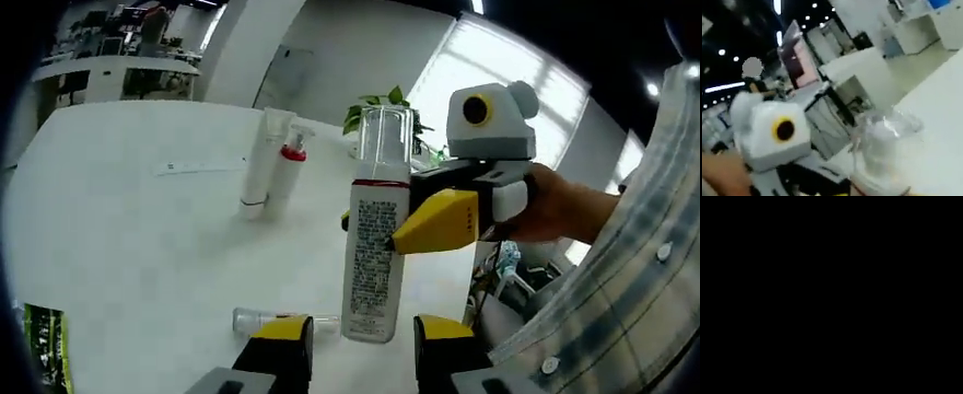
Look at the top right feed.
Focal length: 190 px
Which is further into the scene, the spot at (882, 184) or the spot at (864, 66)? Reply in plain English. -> Out of the spot at (882, 184) and the spot at (864, 66), the one further from the camera is the spot at (864, 66).
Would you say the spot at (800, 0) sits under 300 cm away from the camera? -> Nope
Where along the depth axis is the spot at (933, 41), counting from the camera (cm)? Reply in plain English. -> The estimated depth of the spot at (933, 41) from the camera is 341 cm.
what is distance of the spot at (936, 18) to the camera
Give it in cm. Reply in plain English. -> The scene depth at the spot at (936, 18) is 242 cm.
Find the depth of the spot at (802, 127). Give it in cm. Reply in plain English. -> By my estimate, the spot at (802, 127) is 21 cm from the camera.
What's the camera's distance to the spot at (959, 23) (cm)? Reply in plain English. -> The depth of the spot at (959, 23) is 207 cm.
